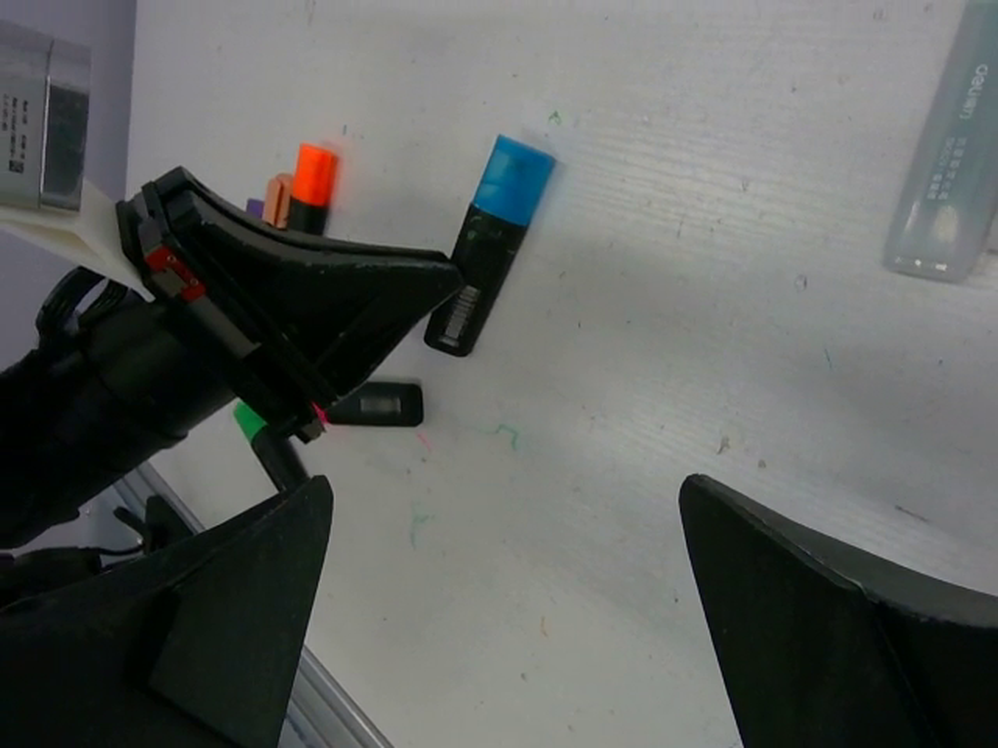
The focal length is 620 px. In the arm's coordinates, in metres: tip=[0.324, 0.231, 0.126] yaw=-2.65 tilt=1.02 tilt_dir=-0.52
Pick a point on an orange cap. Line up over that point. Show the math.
Orange cap: pixel (315, 165)
Where the gripper would land: (703, 413)
Error right in the image ≈ -0.238 m
Error up in the image ≈ 0.133 m
Image right, in the arm's axes = (cos(yaw), sin(yaw)) = (cos(-2.65), sin(-2.65)) = (-0.882, -0.472)
Image up, in the arm's axes = (-sin(yaw), cos(yaw)) = (0.472, -0.882)
Move = error right × image right + error up × image up = -0.238 × (-0.882, -0.472) + 0.133 × (0.472, -0.882) = (0.273, -0.005) m
Goal = tip + move = (0.324, 0.231) + (0.273, -0.005) = (0.597, 0.226) m
Length of the move = √(0.273² + (-0.005)²) = 0.273 m
Already lined up (within 0.02 m)? 0.273 ≥ 0.02, so no
